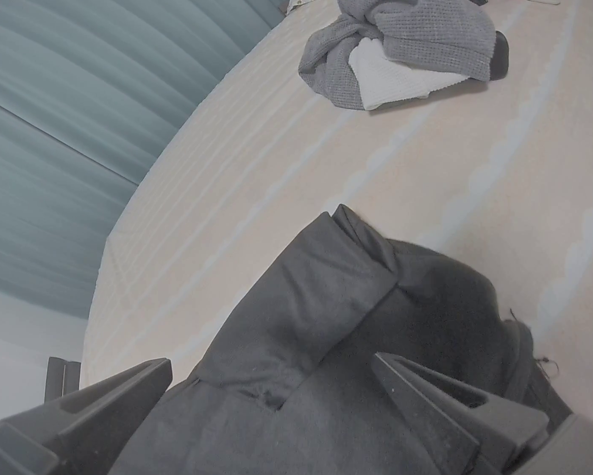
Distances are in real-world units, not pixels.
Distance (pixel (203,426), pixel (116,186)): 140.9 cm
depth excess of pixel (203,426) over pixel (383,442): 6.0 cm
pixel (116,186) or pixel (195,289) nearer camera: pixel (195,289)
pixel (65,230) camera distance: 97.5 cm
